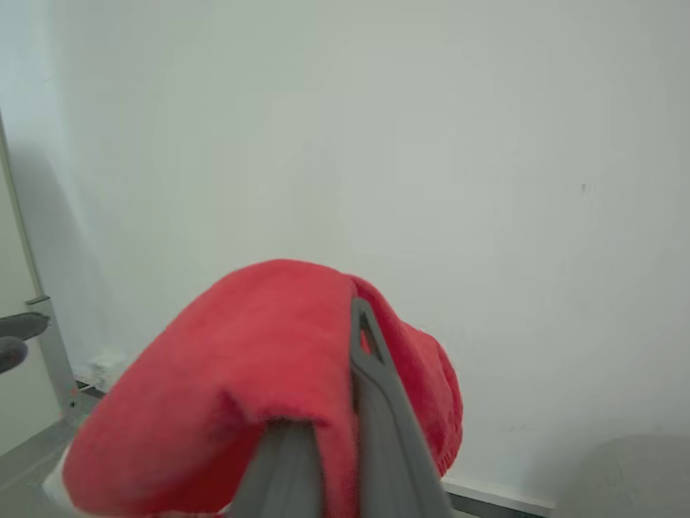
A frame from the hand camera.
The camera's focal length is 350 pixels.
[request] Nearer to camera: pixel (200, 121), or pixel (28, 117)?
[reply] pixel (200, 121)
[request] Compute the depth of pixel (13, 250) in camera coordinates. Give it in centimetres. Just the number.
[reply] 73.5
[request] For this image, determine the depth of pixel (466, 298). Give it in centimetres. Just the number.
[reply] 53.5
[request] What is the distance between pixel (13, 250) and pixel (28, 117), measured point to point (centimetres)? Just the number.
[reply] 37.0
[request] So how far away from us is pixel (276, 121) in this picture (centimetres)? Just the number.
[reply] 60.0
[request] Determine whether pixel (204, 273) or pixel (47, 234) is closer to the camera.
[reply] pixel (204, 273)
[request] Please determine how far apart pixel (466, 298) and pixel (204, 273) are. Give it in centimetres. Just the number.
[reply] 53.3
